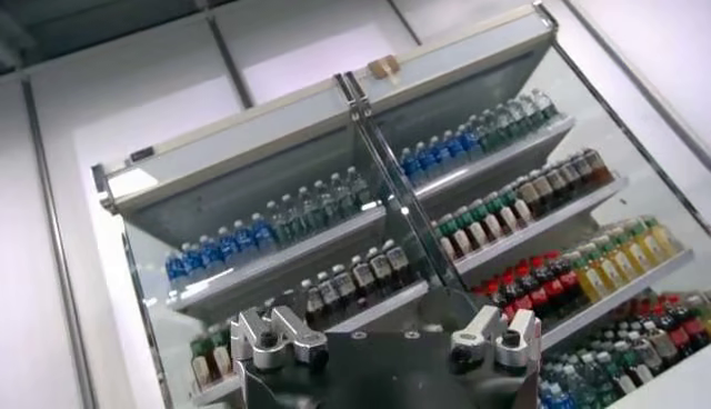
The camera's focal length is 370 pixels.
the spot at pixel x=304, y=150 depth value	59.6 in
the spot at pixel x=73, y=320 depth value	74.3 in
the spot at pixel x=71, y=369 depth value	70.8 in
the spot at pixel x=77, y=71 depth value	97.3 in
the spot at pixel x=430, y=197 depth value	58.8 in
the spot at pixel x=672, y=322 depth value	51.2 in
